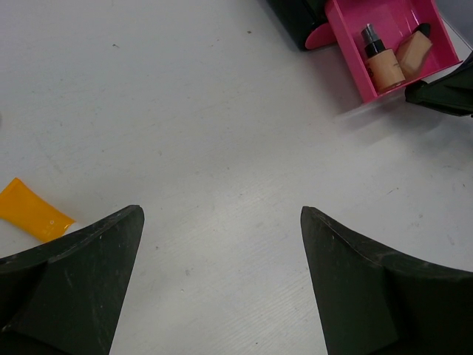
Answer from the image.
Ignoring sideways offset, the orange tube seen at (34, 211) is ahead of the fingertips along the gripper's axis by 9 centimetres.
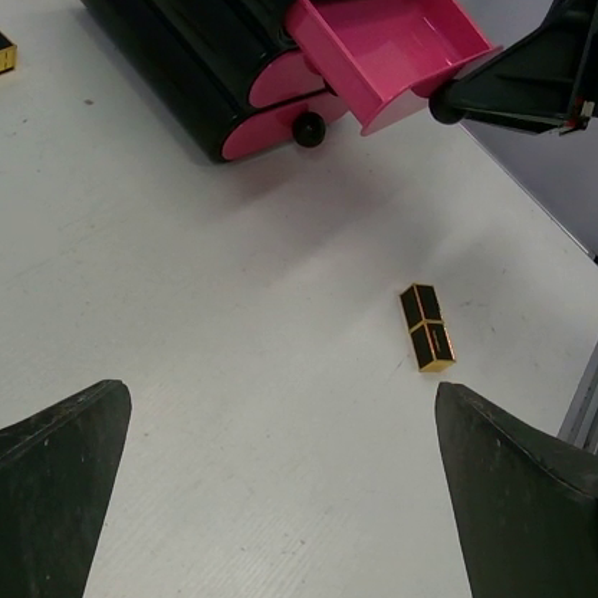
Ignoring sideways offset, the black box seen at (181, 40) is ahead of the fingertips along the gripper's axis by 35 centimetres.
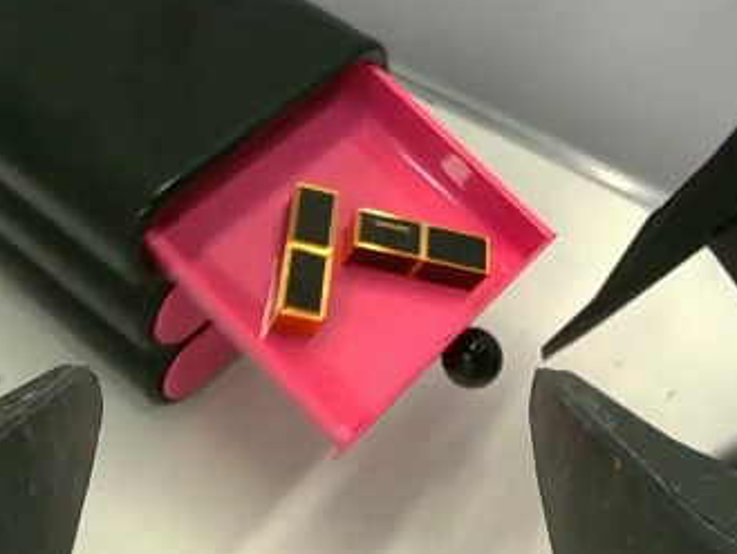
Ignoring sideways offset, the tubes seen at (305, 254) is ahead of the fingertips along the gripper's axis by 21 centimetres.
